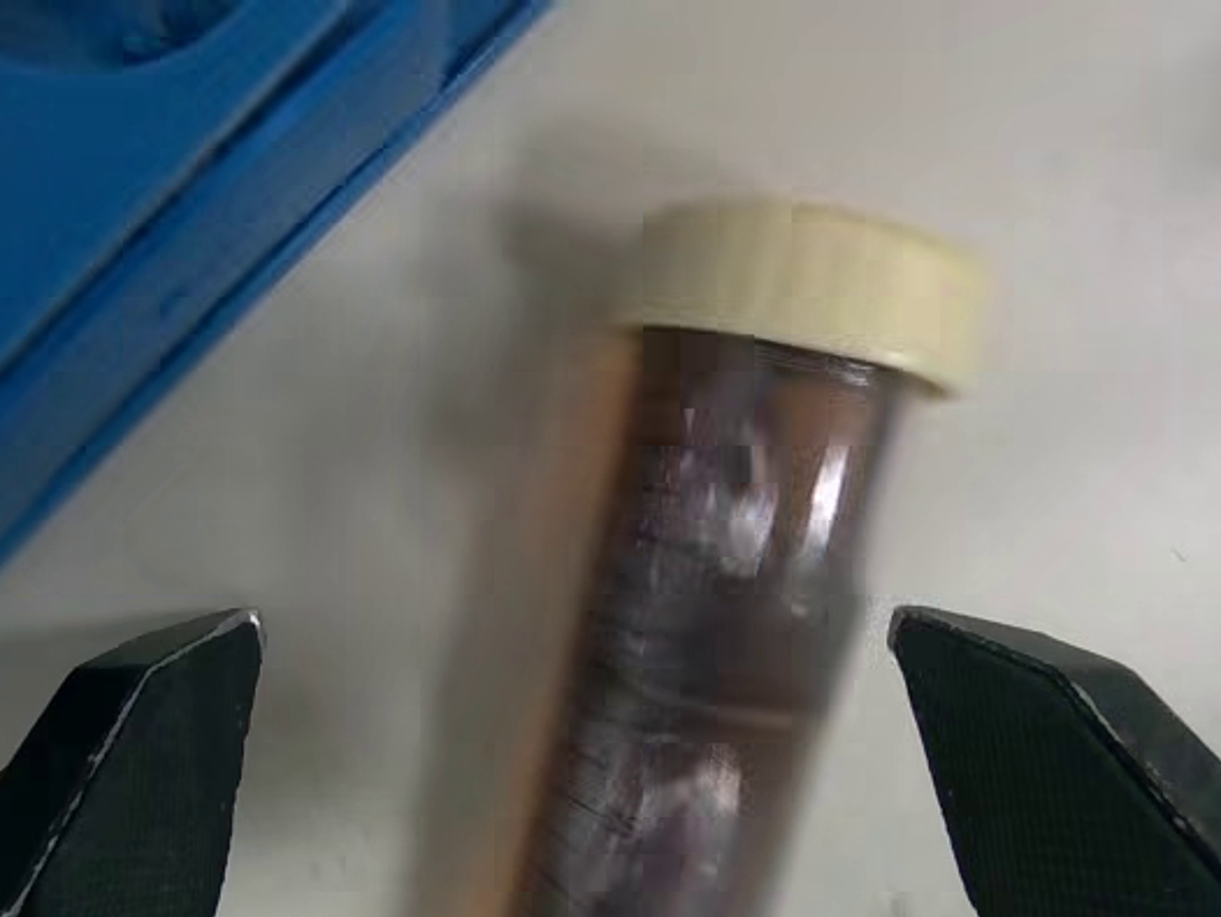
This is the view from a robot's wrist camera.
- What is the length of the cream cap at its widest or tallest, whichever is longer (metres)?
- Somewhere around 0.04 m.
- What's the camera depth reading for the cream cap (metres)?
- That's 0.09 m.
